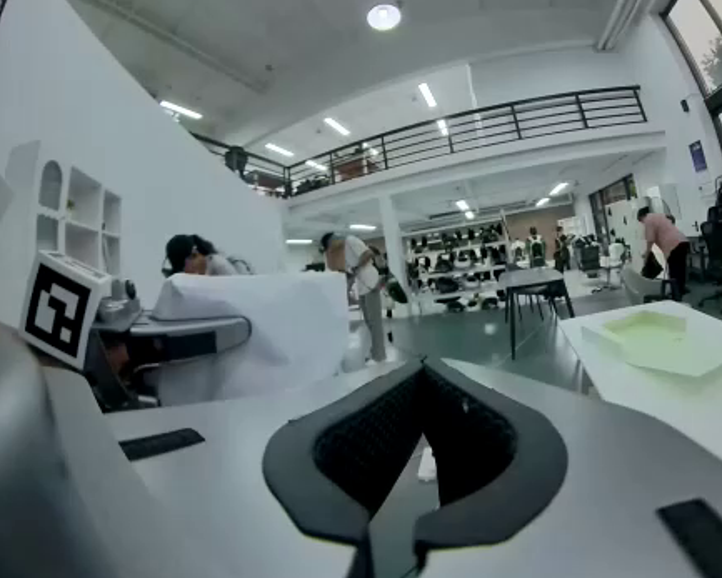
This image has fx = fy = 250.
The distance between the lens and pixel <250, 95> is 499 centimeters.
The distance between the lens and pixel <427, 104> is 542 centimeters.
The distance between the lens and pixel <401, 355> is 302 centimeters.
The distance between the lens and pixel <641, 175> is 258 centimeters.
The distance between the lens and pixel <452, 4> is 255 centimeters.
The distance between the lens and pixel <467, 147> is 368 centimeters.
